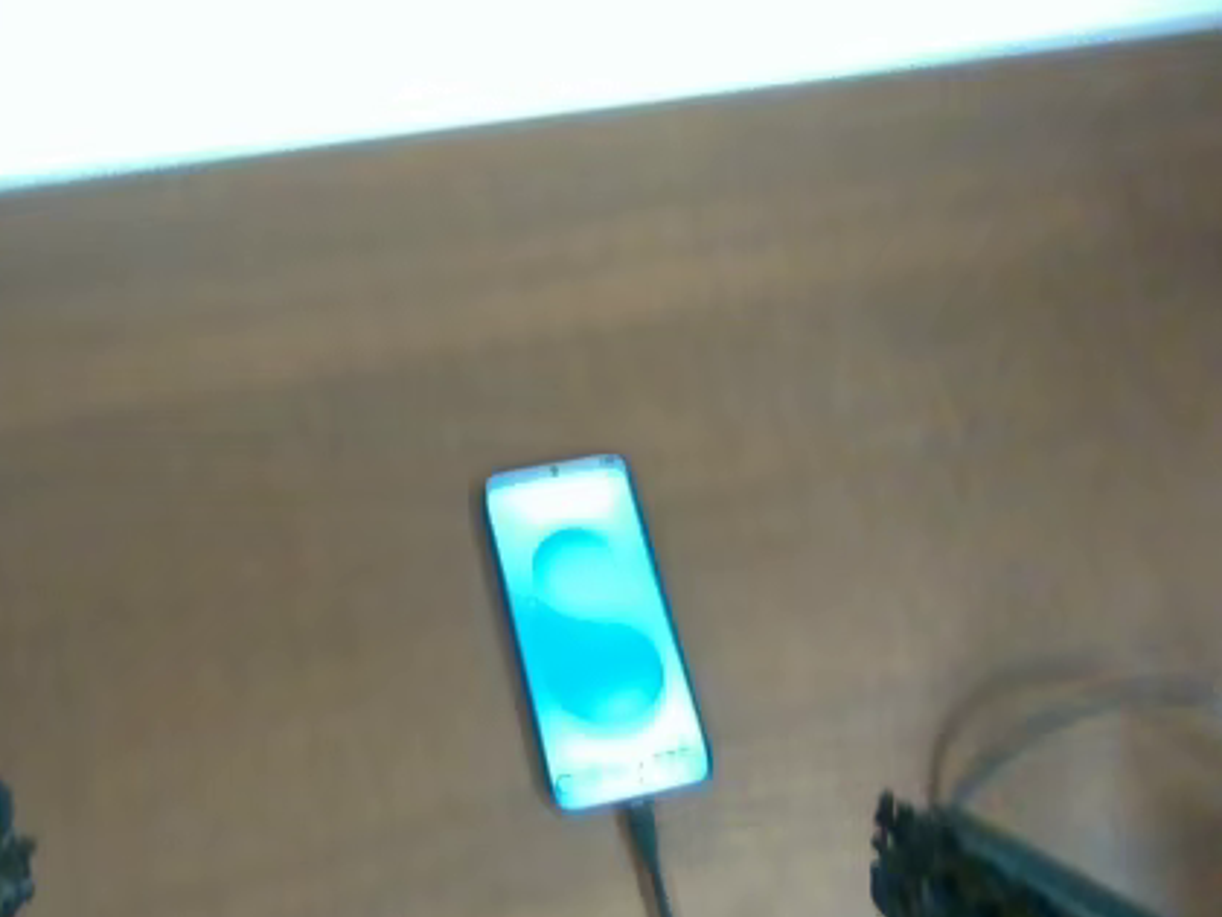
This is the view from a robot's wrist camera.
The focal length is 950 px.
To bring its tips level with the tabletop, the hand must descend 34.0 cm.
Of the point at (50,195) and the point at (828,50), the point at (50,195) is lower.
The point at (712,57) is 2.7 cm above the tabletop.
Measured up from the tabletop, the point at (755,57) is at 2.4 cm.
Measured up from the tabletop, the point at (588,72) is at 2.8 cm.
